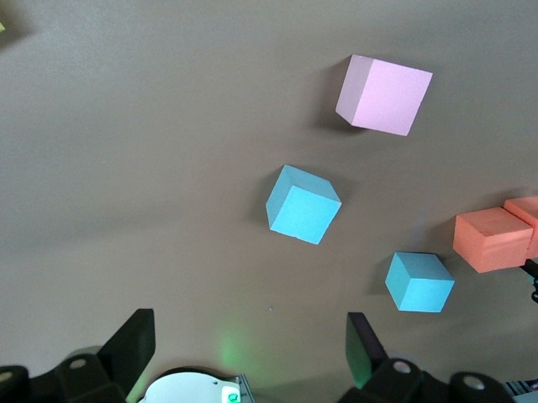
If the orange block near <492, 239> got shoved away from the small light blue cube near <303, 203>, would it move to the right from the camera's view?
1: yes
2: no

1

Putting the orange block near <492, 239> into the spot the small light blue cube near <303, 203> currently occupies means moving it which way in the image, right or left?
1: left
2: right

1

